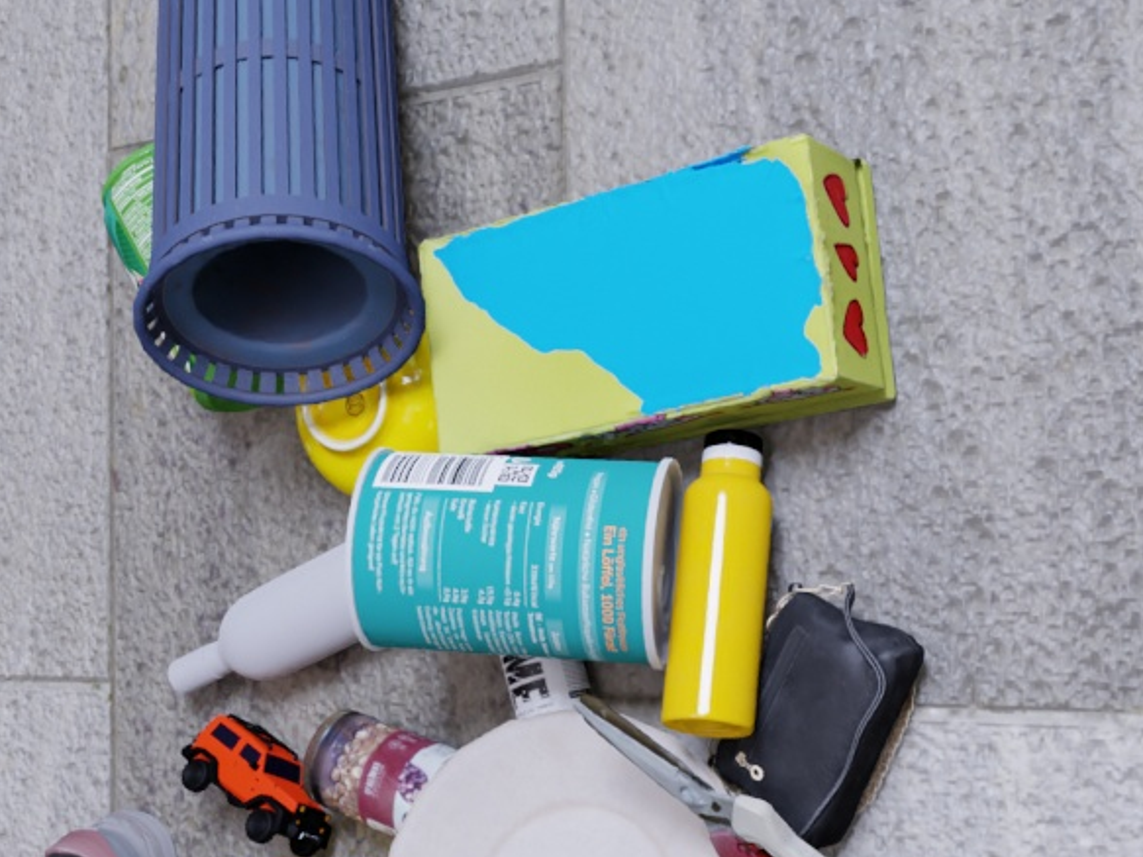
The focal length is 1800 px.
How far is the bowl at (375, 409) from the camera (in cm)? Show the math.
Edges: (306, 457), (433, 386)
Physical size ≈ 7.8 cm
Size in the image = sqrt((433 - 306)^2 + (457 - 386)^2) = 145 px
Distance from the camera = focal length * physical size / size in the image = 1800 * 7.8 / 145 = 96.8 cm
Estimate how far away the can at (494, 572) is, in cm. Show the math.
Edges: (346, 536), (673, 560)
Physical size ≈ 15.7 cm
Size in the image = sqrt((673 - 346)^2 + (560 - 536)^2) = 328 px
Distance from the camera = focal length * physical size / size in the image = 1800 * 15.7 / 328 = 86.2 cm
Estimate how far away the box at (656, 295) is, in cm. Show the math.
Edges: (426, 342), (881, 262)
Physical size ≈ 22.6 cm
Size in the image = sqrt((881 - 426)^2 + (342 - 262)^2) = 462 px
Distance from the camera = focal length * physical size / size in the image = 1800 * 22.6 / 462 = 88.1 cm
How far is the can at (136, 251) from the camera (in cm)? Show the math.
Edges: (123, 157), (220, 413)
Physical size ≈ 15.6 cm
Size in the image = sqrt((220 - 123)^2 + (413 - 157)^2) = 274 px
Distance from the camera = focal length * physical size / size in the image = 1800 * 15.6 / 274 = 102.5 cm
